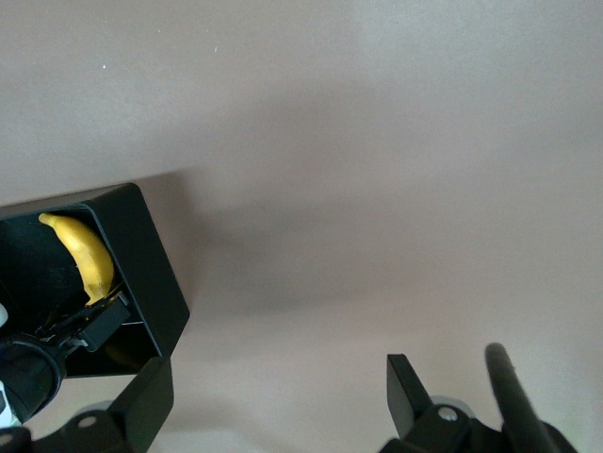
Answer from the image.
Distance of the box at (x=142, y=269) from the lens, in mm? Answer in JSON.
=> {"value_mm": 448}
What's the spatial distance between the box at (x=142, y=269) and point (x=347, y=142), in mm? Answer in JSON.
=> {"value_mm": 291}
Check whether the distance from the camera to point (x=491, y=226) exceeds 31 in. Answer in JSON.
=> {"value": false}
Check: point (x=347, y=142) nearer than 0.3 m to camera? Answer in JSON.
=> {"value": false}
